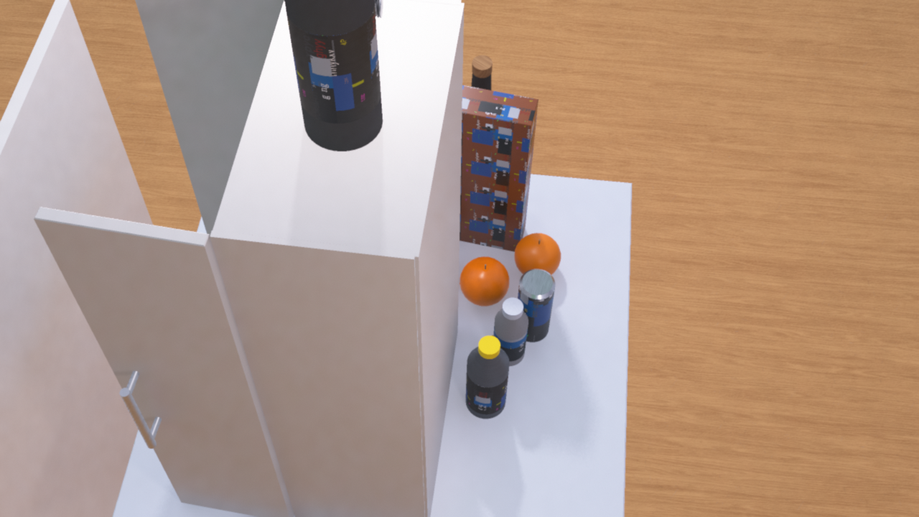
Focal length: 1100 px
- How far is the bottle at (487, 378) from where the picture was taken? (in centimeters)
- Roughly 154 cm from the viewpoint.
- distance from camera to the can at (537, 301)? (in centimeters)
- 161 cm, roughly.
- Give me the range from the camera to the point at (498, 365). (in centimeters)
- Approximately 153 cm.
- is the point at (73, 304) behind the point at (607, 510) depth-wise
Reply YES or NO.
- YES
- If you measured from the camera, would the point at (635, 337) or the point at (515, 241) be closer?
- The point at (515, 241) is closest.
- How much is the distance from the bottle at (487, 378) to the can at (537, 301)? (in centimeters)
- It comes to 15 cm.
